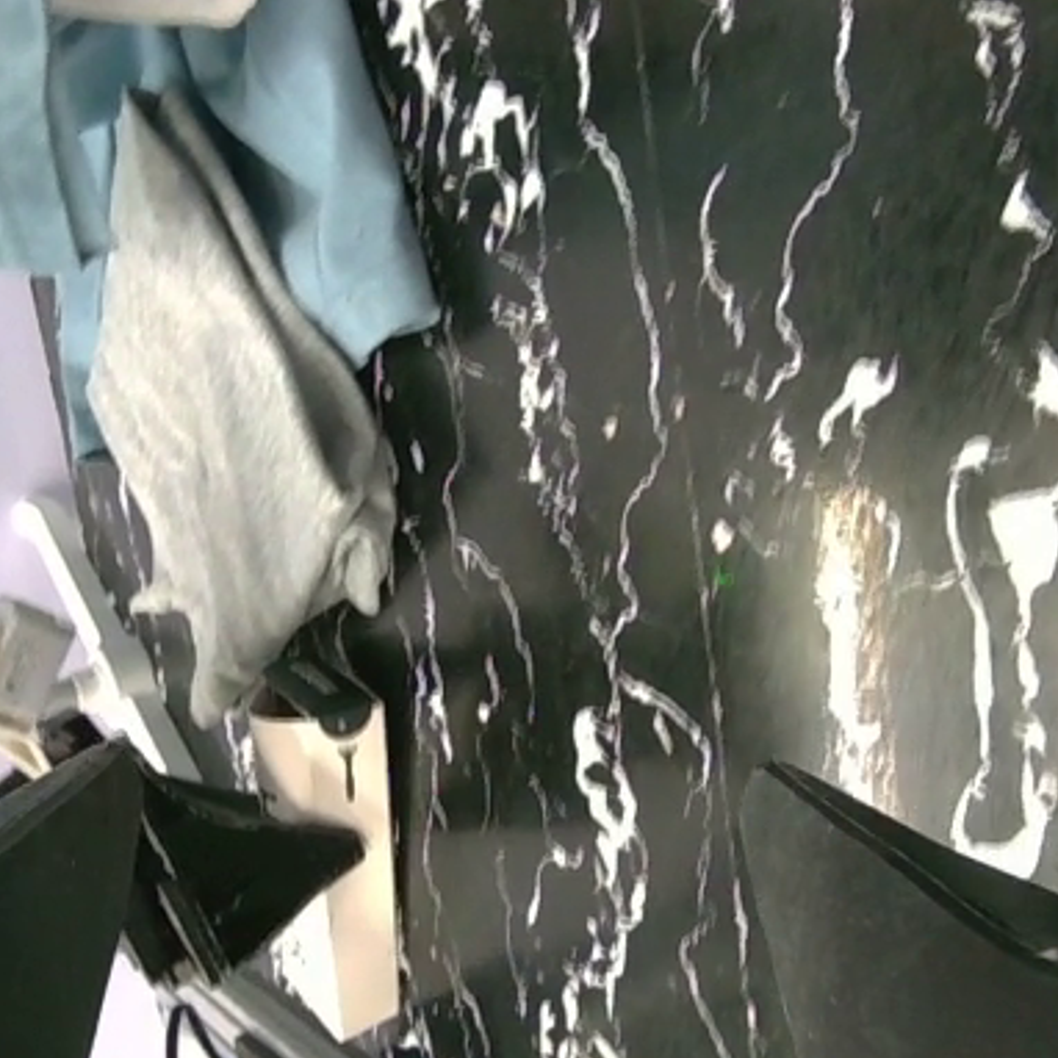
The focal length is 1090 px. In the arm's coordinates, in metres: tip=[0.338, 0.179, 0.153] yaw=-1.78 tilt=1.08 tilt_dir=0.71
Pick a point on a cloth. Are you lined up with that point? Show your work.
Cloth: pixel (239, 422)
Going straight down, the gripper lands at: (1002, 615)
Offset right in the image ≈ -0.293 m
Offset up in the image ≈ 0.018 m
Image right, in the arm's axes = (cos(yaw), sin(yaw)) = (cos(-1.78), sin(-1.78)) = (-0.208, -0.978)
Image up, in the arm's axes = (-sin(yaw), cos(yaw)) = (0.978, -0.208)
Move = offset right × image right + offset up × image up = -0.293 × (-0.208, -0.978) + 0.018 × (0.978, -0.208) = (0.079, 0.283) m
New position = tip + move = (0.338, 0.179) + (0.079, 0.283) = (0.417, 0.462) m
Length of the move = √(0.079² + 0.283²) = 0.294 m
Lined up (within 0.02 m)? 0.294 ≥ 0.02, so no
